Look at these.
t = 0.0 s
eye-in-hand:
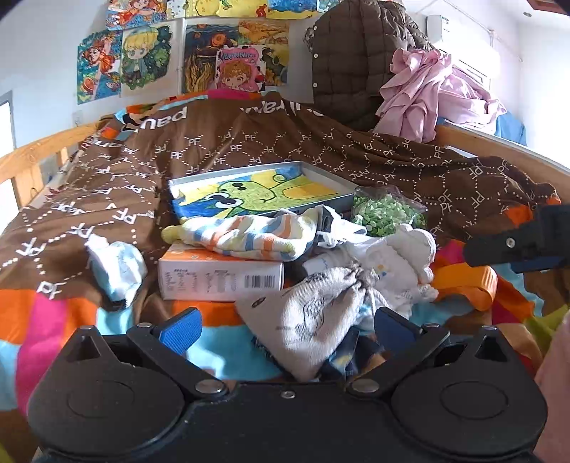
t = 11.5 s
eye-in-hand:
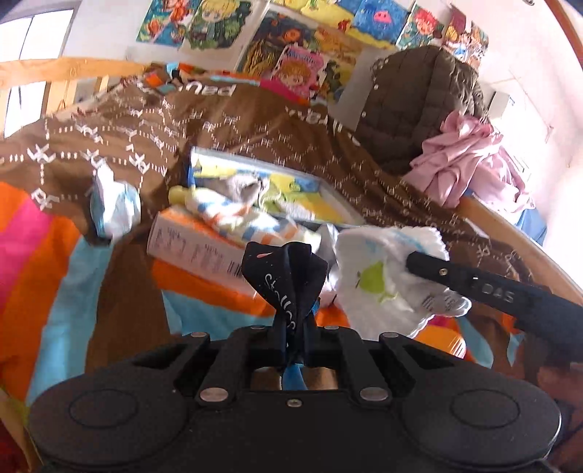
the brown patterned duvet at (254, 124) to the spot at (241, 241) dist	58.0 cm.
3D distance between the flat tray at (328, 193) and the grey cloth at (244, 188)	28.6 cm.
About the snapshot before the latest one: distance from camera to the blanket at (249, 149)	71.9 cm.
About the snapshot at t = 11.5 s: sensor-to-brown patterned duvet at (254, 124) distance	72.1 cm.
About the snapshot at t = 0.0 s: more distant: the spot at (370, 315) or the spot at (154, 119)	The spot at (154, 119).
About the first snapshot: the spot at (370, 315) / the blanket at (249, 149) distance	61.1 cm.
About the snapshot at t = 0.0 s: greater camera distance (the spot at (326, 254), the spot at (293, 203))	The spot at (293, 203).
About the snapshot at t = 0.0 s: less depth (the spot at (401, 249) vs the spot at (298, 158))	The spot at (401, 249).
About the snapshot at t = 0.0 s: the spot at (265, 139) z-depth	75.7 cm.
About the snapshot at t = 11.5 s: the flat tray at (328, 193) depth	67.3 cm.
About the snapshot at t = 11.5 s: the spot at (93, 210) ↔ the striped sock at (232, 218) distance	15.7 cm.
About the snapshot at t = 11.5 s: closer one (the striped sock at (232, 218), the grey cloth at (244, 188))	The striped sock.
